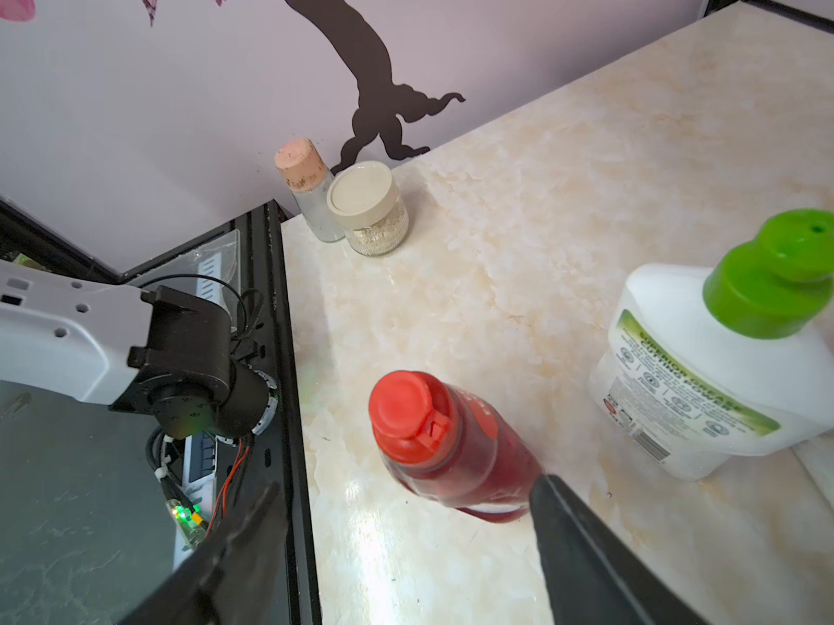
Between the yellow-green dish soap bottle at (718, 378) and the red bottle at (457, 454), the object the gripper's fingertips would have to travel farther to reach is the yellow-green dish soap bottle.
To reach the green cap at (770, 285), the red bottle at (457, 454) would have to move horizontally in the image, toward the right.
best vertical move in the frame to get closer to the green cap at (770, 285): up
